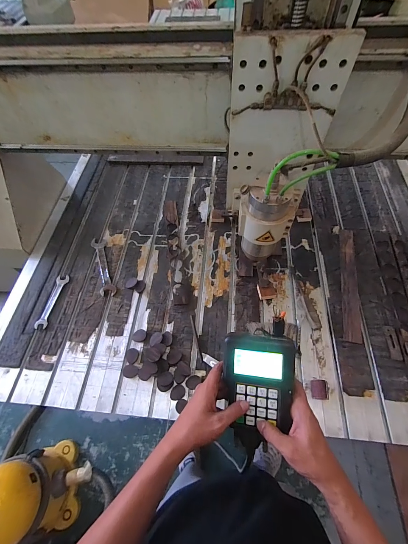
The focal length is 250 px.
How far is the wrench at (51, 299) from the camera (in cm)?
82.6
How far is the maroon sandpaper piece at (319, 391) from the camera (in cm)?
65.8
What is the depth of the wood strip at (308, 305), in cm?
78.2
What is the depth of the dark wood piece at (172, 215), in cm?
100.0
